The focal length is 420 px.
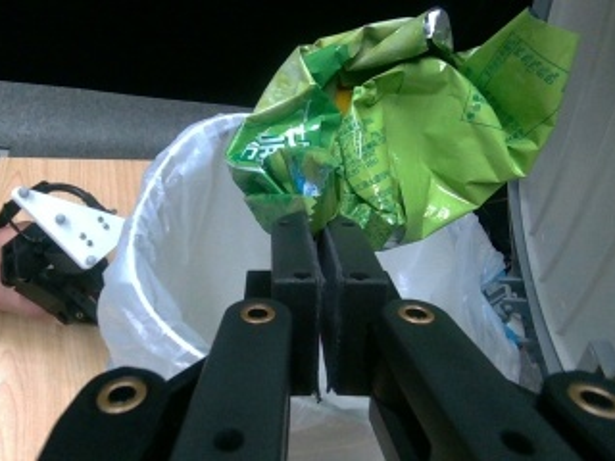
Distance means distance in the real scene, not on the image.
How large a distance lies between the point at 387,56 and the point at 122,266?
13.3 cm

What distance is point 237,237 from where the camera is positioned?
0.30m

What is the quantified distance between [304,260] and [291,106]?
67 mm

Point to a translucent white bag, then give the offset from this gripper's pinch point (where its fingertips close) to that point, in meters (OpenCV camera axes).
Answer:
(181,260), offset (-0.076, 0.012, 0.139)

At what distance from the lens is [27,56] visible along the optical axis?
115.6 centimetres

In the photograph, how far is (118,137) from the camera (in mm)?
1290

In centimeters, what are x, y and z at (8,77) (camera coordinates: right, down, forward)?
(-91.6, -47.0, 119.6)

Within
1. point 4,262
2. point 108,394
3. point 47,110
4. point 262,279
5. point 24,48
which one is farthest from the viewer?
point 47,110

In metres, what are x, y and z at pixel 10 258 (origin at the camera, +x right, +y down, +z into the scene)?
(-0.228, 0.021, 0.300)

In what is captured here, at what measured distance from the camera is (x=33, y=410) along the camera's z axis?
0.33m

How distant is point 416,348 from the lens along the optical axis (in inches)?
2.55

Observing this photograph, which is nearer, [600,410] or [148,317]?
[600,410]

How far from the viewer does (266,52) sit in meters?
1.25

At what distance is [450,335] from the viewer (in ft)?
0.22

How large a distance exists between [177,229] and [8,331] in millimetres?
248

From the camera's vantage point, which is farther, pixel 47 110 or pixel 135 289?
pixel 47 110

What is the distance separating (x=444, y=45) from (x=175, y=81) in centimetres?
131.4

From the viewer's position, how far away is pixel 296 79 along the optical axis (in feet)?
0.45
